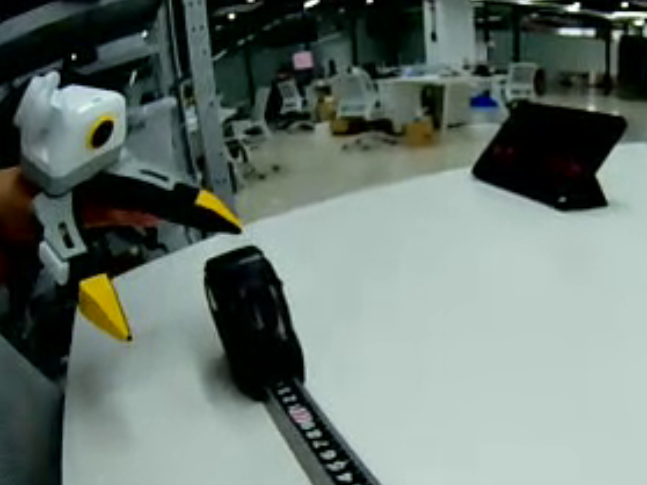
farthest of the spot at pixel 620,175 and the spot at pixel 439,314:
the spot at pixel 620,175
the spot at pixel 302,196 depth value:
11 feet
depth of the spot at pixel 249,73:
20 feet
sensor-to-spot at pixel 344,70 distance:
19 feet
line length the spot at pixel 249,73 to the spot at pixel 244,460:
20 feet
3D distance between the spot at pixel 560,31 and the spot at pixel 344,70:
9 feet
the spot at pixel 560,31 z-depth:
18 feet
